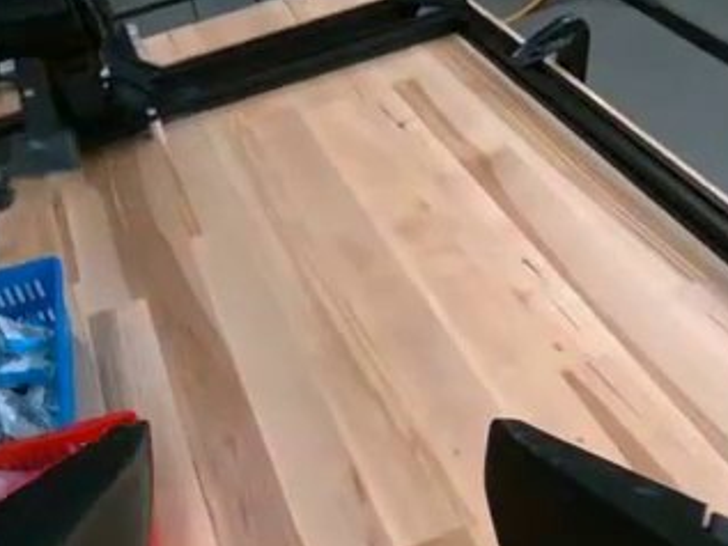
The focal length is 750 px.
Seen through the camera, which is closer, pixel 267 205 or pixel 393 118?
pixel 267 205

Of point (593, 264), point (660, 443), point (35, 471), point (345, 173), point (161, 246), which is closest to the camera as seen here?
point (35, 471)

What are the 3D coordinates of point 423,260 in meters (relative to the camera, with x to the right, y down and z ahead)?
(0.040, -0.008, 0.538)

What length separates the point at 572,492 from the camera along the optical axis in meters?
0.084

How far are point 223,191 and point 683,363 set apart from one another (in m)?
0.359

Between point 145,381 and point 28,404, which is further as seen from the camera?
point 145,381

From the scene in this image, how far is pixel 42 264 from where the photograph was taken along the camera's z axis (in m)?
0.478

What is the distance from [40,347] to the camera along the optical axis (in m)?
0.445

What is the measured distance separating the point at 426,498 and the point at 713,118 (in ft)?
6.470

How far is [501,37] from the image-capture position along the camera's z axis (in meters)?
0.723

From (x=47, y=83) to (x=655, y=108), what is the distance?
1850 mm

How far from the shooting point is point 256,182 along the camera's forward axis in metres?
0.618

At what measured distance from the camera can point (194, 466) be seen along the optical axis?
0.423m

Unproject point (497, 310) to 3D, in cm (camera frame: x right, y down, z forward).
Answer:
(8.4, 2.5, 49.9)

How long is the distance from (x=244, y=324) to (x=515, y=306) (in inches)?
7.05

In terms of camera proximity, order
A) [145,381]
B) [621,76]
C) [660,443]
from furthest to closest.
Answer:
[621,76], [145,381], [660,443]

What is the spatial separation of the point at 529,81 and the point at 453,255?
223 mm

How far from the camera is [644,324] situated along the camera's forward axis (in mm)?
483

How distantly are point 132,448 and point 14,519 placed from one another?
0.86 inches

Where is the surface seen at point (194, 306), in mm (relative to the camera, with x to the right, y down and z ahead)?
(-122, 24, 520)

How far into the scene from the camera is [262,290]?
52.7 cm

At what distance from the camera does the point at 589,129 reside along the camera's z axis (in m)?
0.622

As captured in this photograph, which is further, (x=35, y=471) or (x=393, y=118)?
(x=393, y=118)
